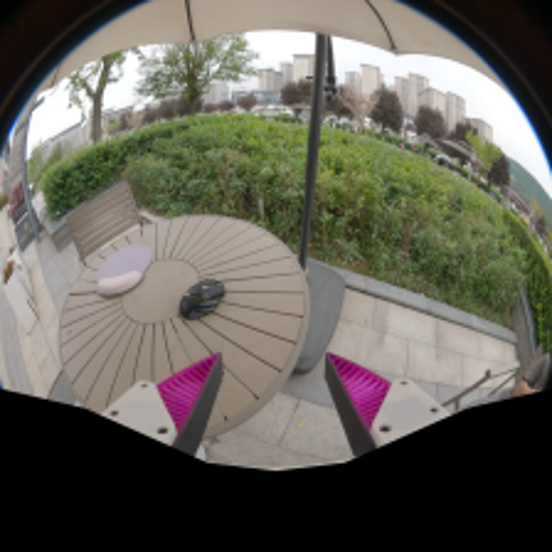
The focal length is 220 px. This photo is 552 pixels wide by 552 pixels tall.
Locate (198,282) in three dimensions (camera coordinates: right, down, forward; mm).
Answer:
(-214, 19, 566)

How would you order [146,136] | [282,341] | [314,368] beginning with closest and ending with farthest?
[282,341]
[314,368]
[146,136]

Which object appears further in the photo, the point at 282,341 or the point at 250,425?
the point at 250,425

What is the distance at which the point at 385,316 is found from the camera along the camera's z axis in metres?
1.517

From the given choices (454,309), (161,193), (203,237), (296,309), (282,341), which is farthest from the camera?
(161,193)

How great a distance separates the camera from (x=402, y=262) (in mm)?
1601

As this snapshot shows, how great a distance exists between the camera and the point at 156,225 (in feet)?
2.551

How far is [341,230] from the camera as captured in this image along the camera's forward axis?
1.701 meters

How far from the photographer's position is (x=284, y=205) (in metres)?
1.824

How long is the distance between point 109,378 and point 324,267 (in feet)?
5.299

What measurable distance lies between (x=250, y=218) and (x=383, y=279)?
4.520 ft

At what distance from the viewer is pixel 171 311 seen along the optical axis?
488mm

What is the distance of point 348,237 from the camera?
68.60 inches

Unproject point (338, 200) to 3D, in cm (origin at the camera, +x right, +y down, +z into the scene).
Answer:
(50.4, -60.1, 162.2)

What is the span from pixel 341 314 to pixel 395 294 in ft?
1.785

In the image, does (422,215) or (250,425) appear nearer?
(250,425)

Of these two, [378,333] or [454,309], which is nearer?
[378,333]

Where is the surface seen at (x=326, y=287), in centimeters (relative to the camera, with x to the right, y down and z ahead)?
(37.1, 8.7, 156.6)

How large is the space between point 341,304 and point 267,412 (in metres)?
0.874

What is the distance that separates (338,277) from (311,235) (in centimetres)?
43.7

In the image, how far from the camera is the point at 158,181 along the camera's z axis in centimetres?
221.1

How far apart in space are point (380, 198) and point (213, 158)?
1710 millimetres

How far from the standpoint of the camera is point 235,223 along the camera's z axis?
0.795 meters
